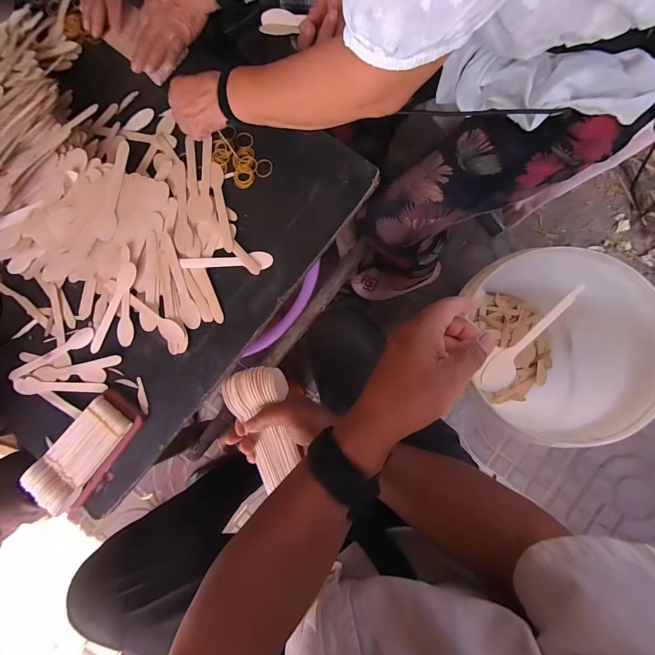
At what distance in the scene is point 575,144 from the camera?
0.41m

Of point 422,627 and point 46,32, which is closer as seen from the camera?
point 422,627

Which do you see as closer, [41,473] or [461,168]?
[461,168]

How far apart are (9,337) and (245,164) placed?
1.693ft

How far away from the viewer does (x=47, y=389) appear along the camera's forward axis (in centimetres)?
50.7

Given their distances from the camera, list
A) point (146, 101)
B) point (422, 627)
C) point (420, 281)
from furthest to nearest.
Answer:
1. point (420, 281)
2. point (146, 101)
3. point (422, 627)

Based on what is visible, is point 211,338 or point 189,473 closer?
point 211,338

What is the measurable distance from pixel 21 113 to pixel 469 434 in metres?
1.13

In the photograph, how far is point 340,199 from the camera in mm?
475

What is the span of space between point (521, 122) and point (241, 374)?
49.3 cm

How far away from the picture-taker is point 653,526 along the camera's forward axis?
0.79 meters

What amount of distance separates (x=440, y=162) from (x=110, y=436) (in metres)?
0.63

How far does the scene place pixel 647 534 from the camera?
789 mm

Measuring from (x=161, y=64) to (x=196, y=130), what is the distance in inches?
7.34

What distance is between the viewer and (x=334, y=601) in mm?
279

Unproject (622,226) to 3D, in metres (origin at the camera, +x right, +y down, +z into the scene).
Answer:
(0.813, -0.284, 0.836)

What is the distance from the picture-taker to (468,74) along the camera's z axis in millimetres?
417

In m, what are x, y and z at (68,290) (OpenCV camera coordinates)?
(-0.444, -0.067, 0.520)

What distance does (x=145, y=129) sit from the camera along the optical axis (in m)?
0.53

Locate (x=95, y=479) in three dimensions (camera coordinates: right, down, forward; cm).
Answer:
(-36.3, 23.5, 48.6)

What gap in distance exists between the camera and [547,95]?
0.38m

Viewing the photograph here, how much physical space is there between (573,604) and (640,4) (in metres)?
0.54

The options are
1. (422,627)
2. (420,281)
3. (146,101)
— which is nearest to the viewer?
(422,627)
